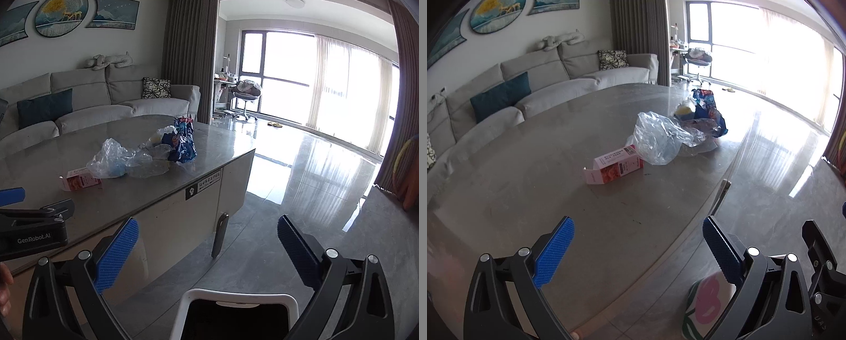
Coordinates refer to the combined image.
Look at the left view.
Question: Could you check if the bin at pixel x=236, y=300 is closer to the camera than 0.1 m?
Answer: no

Question: What distance is there between the spot at x=268, y=143 and the bin at pixel x=236, y=300?
Answer: approximately 1.94 m

Question: The spot at x=255, y=57 is it farther from camera than the spot at x=92, y=273?
Answer: yes

Question: Give me the direct distance from the spot at x=183, y=92 to the spot at x=92, y=273.
Answer: approximately 2.18 m

Question: Which is the more faraway one, the spot at x=257, y=118 or the spot at x=183, y=92?
Answer: the spot at x=257, y=118

